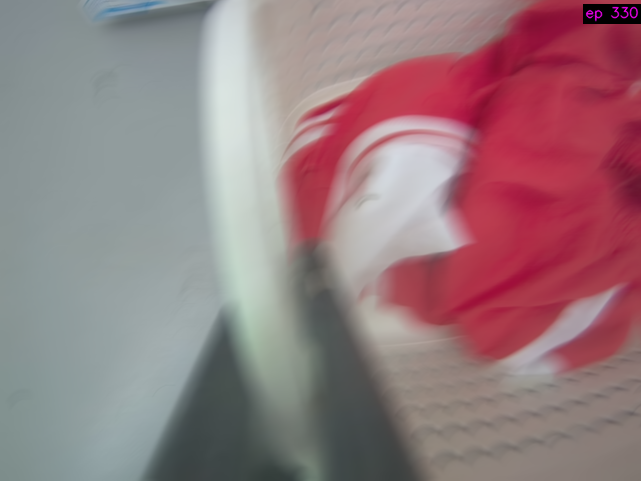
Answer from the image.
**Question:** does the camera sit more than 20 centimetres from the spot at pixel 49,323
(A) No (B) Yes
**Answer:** B

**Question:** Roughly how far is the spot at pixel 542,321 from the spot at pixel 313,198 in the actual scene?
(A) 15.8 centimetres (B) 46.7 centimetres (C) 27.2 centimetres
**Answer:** A

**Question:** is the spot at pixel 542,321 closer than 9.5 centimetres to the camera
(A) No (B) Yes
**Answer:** A

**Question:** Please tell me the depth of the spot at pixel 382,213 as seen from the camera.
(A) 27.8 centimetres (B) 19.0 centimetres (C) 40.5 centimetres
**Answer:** B

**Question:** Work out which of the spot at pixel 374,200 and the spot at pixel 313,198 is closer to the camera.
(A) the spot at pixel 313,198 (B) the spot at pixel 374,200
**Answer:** B

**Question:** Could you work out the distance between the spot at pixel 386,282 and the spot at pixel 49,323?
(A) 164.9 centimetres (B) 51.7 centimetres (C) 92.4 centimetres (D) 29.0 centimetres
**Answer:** D

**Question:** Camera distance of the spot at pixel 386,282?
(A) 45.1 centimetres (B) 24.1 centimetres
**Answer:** B

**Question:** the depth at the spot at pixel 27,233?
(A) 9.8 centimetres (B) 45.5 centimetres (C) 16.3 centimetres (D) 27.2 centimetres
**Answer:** D

